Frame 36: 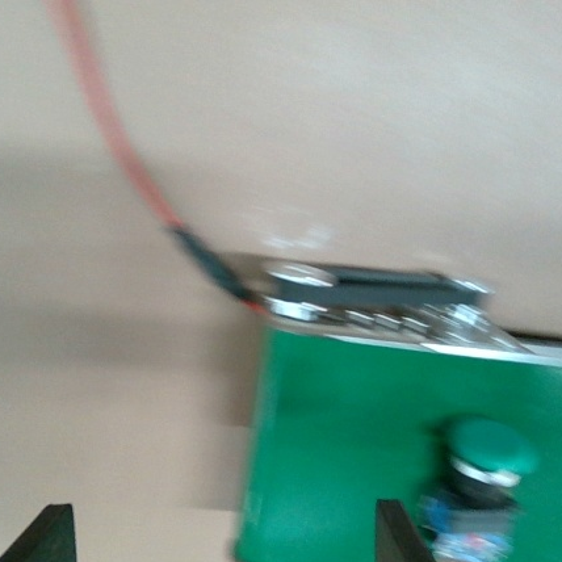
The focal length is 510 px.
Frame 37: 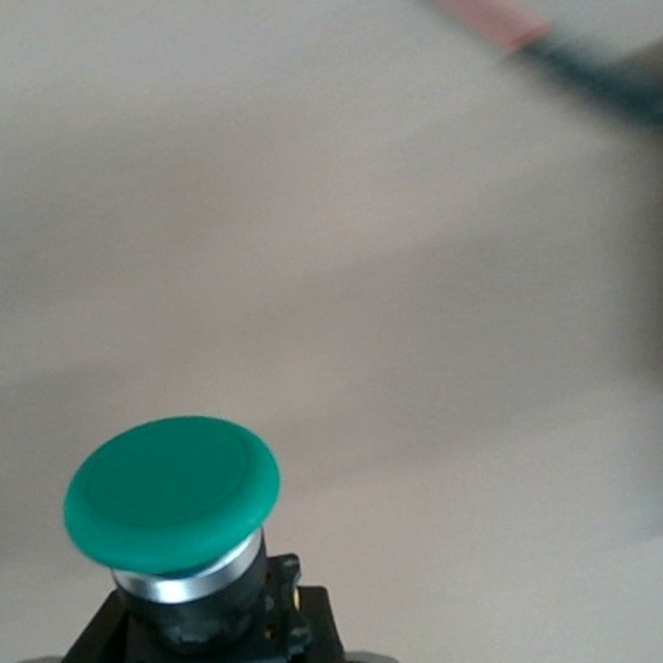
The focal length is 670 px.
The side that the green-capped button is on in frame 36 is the right.
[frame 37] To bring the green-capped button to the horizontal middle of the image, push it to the right.
